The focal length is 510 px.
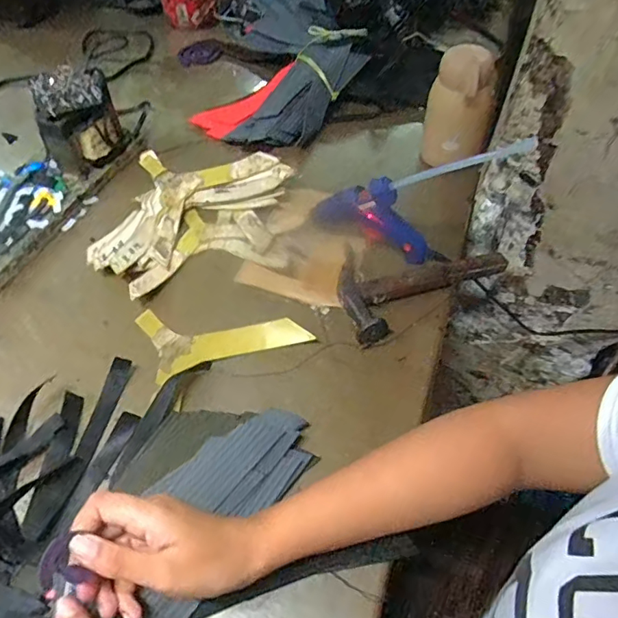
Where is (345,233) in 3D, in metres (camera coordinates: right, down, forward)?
(0.040, -0.083, 0.558)

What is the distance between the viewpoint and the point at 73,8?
85.6 centimetres

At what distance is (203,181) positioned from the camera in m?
0.620

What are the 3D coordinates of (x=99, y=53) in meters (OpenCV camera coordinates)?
(-0.341, -0.417, 0.827)

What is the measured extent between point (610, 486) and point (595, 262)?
0.304 metres

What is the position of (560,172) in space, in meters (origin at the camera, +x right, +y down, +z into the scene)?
(0.227, -0.123, 0.458)

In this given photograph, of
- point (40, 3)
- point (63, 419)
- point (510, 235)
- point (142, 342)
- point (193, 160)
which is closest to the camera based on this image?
point (63, 419)

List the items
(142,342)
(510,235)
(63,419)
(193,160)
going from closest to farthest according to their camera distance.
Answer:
(63,419)
(142,342)
(510,235)
(193,160)

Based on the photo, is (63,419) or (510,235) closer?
(63,419)

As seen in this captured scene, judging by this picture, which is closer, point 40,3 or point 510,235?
point 510,235

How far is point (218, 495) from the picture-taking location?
397 millimetres

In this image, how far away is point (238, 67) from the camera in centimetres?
84.7

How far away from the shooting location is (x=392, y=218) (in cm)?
53.7

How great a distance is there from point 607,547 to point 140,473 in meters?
0.339

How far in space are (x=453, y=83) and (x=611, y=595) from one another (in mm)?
535

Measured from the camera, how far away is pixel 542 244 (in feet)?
1.750

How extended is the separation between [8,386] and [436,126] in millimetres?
616

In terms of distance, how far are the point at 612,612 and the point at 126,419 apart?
1.223 feet

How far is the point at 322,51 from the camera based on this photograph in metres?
0.758

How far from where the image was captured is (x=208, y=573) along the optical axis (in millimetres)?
316

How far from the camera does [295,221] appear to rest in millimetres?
583

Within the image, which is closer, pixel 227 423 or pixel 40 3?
pixel 227 423

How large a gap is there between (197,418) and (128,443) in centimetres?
6.2
